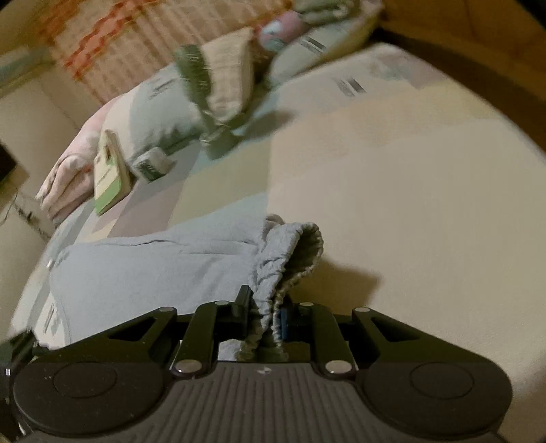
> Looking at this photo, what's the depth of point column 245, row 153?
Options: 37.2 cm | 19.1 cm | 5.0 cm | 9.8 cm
37.2 cm
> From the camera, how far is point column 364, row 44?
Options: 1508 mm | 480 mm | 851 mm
480 mm
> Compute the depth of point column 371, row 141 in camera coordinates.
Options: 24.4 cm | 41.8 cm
24.4 cm
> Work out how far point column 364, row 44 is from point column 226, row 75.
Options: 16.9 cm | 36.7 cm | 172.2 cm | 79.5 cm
36.7 cm
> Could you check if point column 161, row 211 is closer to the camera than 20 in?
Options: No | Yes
Yes
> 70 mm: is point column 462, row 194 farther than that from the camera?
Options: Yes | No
Yes
